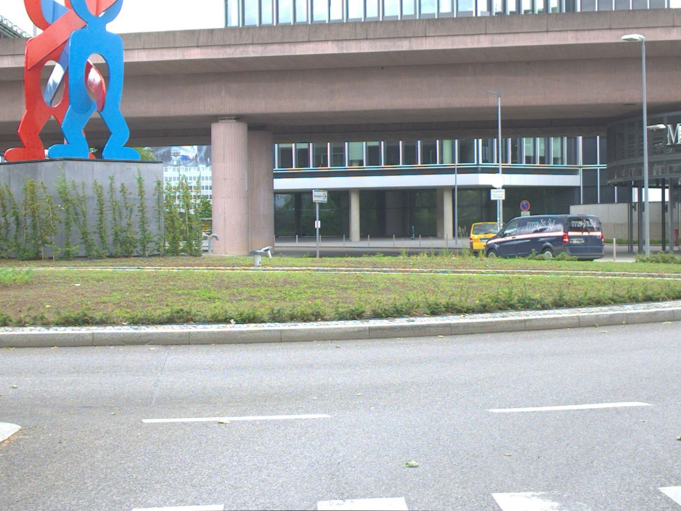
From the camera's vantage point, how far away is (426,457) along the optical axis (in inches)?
386

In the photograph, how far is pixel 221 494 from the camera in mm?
8448

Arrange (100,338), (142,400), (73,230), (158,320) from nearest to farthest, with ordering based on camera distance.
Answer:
1. (142,400)
2. (100,338)
3. (158,320)
4. (73,230)

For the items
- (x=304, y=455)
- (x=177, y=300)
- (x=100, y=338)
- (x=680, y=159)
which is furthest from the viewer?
(x=680, y=159)

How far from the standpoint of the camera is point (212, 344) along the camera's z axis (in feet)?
61.1

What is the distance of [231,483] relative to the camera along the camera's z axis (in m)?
8.72

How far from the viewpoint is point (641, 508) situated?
26.3 ft

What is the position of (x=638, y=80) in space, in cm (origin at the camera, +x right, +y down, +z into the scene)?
(1511, -883, 7427)

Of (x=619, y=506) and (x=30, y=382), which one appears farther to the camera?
(x=30, y=382)

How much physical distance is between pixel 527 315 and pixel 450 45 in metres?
52.1

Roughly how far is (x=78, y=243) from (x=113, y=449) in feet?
78.6

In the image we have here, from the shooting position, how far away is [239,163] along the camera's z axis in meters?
79.6

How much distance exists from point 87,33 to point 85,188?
4.32 meters

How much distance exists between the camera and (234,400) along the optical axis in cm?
1343

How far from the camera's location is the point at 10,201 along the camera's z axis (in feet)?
117

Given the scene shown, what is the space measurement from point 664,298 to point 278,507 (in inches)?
674

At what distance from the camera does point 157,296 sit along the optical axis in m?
22.6

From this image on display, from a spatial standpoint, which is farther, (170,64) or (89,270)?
(170,64)

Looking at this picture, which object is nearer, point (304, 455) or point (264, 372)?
point (304, 455)

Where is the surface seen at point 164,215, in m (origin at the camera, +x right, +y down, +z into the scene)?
(-4.34, -0.97, 35.94)

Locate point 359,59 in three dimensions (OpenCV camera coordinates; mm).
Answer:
(962, -10050, 75352)

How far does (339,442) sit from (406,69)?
2666 inches

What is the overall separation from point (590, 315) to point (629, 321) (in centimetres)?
67
